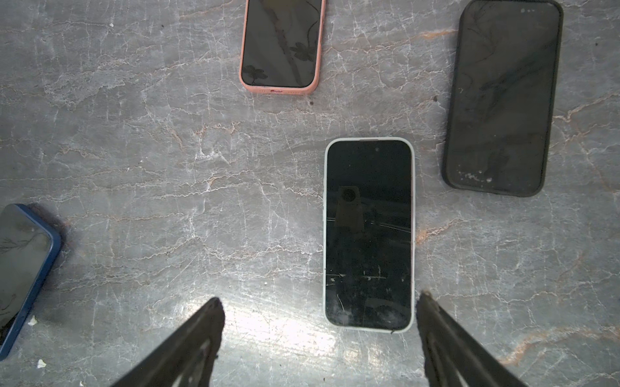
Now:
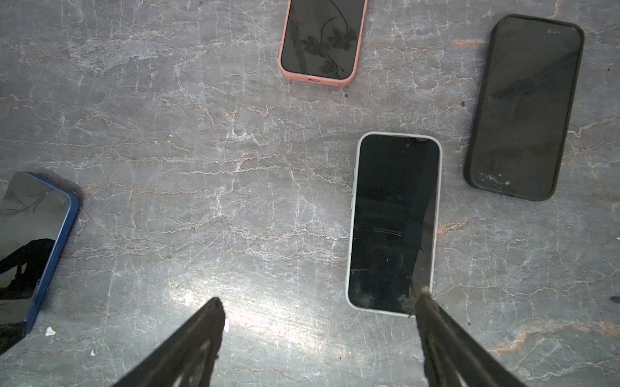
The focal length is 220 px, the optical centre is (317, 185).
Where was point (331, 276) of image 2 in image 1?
[309, 293]
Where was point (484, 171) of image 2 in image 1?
[462, 169]
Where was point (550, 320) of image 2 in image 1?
[551, 328]
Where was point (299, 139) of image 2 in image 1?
[266, 152]
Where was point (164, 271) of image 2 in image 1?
[143, 297]
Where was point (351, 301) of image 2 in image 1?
[329, 319]
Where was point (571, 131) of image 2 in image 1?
[558, 116]
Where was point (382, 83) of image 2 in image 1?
[347, 86]
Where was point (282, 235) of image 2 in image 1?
[256, 253]
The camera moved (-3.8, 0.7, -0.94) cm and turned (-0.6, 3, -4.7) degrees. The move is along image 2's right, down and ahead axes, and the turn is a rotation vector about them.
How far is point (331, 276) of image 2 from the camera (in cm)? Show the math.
In image 1: (309, 293)
Lens distortion: small, but non-square pixels can throw off triangulation
Depth by eye ≈ 20.6 cm
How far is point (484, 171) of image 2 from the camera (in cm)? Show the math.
In image 1: (462, 169)
Lens distortion: small
With the camera's turn undone = (462, 169) rotated by (0.6, -3, 4.7) degrees = (447, 178)
Parallax in x = 447 − 484 = -37 px
Pixels from centre = 447 − 317 = 130 px
Depth = (focal length × move right − pixels from centre × move ahead) ÷ parallax = (220 × (-3.8) − 130 × (-0.94)) ÷ (-37) = (-836 − (-122.2)) ÷ (-37) = -713.8 ÷ (-37) = 19.3 cm
